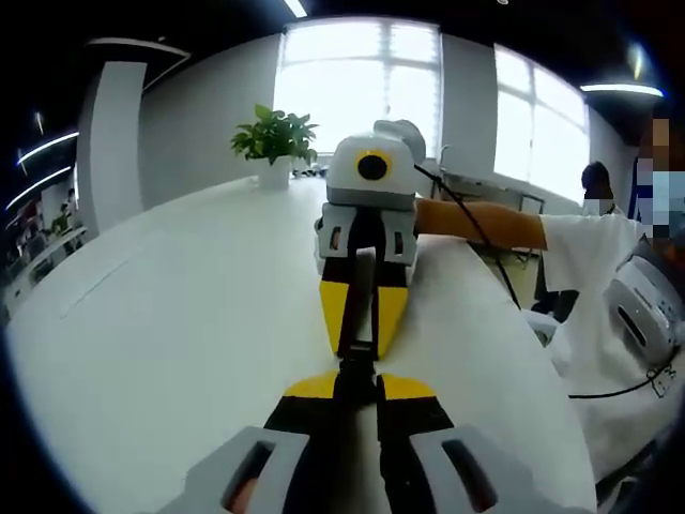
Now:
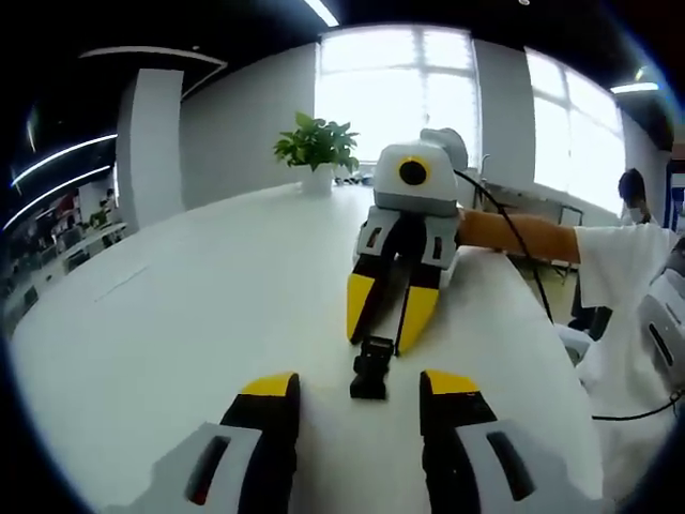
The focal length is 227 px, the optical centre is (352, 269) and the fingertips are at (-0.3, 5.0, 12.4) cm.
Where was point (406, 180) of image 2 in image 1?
[364, 175]
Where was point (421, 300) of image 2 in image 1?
[390, 300]
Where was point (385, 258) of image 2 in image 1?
[350, 259]
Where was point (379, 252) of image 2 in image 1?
[345, 254]
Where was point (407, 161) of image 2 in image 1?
[366, 155]
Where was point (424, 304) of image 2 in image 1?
[394, 305]
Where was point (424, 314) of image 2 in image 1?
[395, 315]
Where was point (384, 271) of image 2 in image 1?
[351, 273]
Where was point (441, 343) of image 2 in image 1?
[412, 343]
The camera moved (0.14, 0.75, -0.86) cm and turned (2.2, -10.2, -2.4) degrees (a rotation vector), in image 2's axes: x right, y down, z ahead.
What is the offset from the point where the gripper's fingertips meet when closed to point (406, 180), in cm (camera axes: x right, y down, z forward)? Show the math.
Same point in image 1: (364, 175)
Lens distortion: small
With the camera's turn undone = (364, 175) rotated by (-2.2, 10.2, 2.4) degrees = (409, 184)
Disparity in y = 184 - 180 = 4 px, too small to triangulate
Depth ≈ 17.1 cm
Right of the camera ≈ 4.4 cm
Down from the camera ≈ -7.3 cm
Offset = (right, down, depth) - fingertips = (4.4, -7.3, 17.1) - (-0.3, 5.0, 12.4) = (4.7, -12.3, 4.7) cm
If I closed now, would that point be between the fingertips? no
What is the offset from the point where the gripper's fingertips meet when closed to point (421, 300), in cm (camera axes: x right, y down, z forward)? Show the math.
Same point in image 1: (390, 300)
Lens distortion: small
With the camera's turn undone = (390, 300) rotated by (-2.2, 10.2, 2.4) degrees = (432, 313)
Disparity in y = 313 - 300 = 13 px
Pixels from centre = 313 - 269 = 44 px
Depth = (focal length · move down - pixels from centre · move ahead) / disparity = (227 · 0.75 - 44 · (-0.86)) / 13 = (170.25 - (-37.84)) / 13 = 208.09 / 13 = 16.0 cm
Right of the camera = (x - centre x) · depth / focal length = (421 - 352) · 16.0 / 227 = 4.9 cm
Down from the camera = (y - centre y) · depth / focal length = (300 - 269) · 16.0 / 227 = 2.2 cm
Offset = (right, down, depth) - fingertips = (4.9, 2.2, 16.0) - (-0.3, 5.0, 12.4) = (5.2, -2.8, 3.6) cm
If I closed now, would that point be between the fingertips? no
